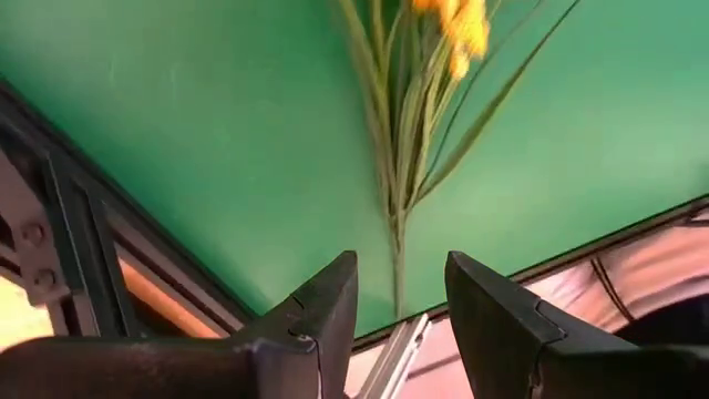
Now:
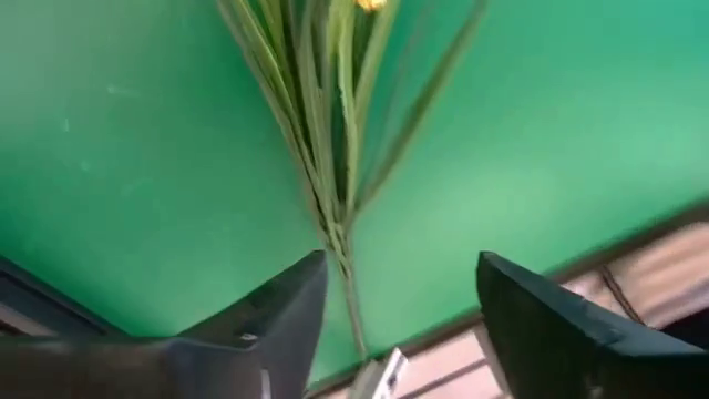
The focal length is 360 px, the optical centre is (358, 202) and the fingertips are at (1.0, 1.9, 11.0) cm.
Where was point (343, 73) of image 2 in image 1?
[428, 108]
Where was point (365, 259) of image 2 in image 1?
[414, 237]
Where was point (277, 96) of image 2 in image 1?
[374, 108]
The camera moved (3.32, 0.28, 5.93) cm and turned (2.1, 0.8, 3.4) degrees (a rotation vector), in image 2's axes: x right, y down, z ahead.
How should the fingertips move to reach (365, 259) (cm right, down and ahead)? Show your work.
Same point in image 1: (414, 237)
Lens distortion: small
Without the rotation = (414, 237) rotated by (-2.1, -0.8, -3.4) degrees = (411, 247)
Parallax in x = 411 − 365 = 46 px
Pixels from centre = 411 − 358 = 53 px
Depth = (focal length × move right − pixels from centre × move ahead) ÷ parallax = (360 × 3.32 − 53 × 5.93) ÷ 46 = (1195.2 − 314.29) ÷ 46 = 880.91 ÷ 46 = 19.2 cm
Right of the camera = (x − centre x) × depth ÷ focal length = (365 − 358) × 19.2 ÷ 360 = 0.4 cm
Down from the camera = (y − centre y) × depth ÷ focal length = (259 − 202) × 19.2 ÷ 360 = 3.0 cm
Offset = (right, down, depth) − fingertips = (0.4, 3.0, 19.2) − (1.0, 1.9, 11.0) = (-0.6, 1.1, 8.2) cm
Is that point where the fingertips would close? no
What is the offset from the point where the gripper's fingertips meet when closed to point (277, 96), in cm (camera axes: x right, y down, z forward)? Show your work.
Same point in image 1: (374, 108)
Lens distortion: small
Without the rotation = (374, 108) rotated by (-2.1, -0.8, -3.4) degrees = (364, 121)
Parallax in x = 364 − 277 = 87 px
Pixels from centre = 364 − 358 = 6 px
Depth = (focal length × move right − pixels from centre × move ahead) ÷ parallax = (360 × 3.32 − 6 × 5.93) ÷ 87 = (1195.2 − 35.58) ÷ 87 = 1159.62 ÷ 87 = 13.3 cm
Right of the camera = (x − centre x) × depth ÷ focal length = (277 − 358) × 13.3 ÷ 360 = -3.0 cm
Down from the camera = (y − centre y) × depth ÷ focal length = (96 − 202) × 13.3 ÷ 360 = -3.9 cm
Offset = (right, down, depth) − fingertips = (-3.0, -3.9, 13.3) − (1.0, 1.9, 11.0) = (-4.0, -5.8, 2.3) cm
Is that point where the fingertips would close? no
